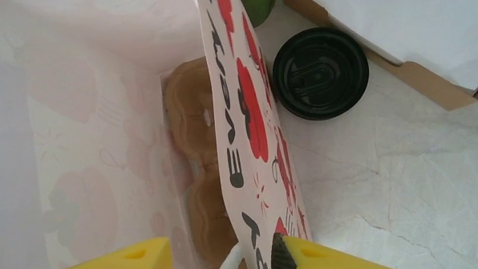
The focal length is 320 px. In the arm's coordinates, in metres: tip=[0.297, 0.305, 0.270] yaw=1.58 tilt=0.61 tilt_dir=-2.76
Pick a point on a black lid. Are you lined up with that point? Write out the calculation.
Black lid: at (320, 73)
Going straight down, the gripper lands at: (280, 191)
Gap right in the image ≈ 0.045 m
Gap up in the image ≈ 0.119 m
Image right, in the arm's axes = (cos(yaw), sin(yaw)) = (cos(1.58), sin(1.58)) = (-0.009, 1.000)
Image up, in the arm's axes = (-sin(yaw), cos(yaw)) = (-1.000, -0.009)
Move = gap right · image right + gap up · image up = 0.045 · (-0.009, 1.000) + 0.119 · (-1.000, -0.009) = (-0.119, 0.044) m
Goal = tip + move = (0.297, 0.305) + (-0.119, 0.044) = (0.178, 0.349) m
Length of the move = √((-0.119)² + 0.044²) = 0.127 m
Lined up (within 0.02 m)? 0.127 ≥ 0.02, so no
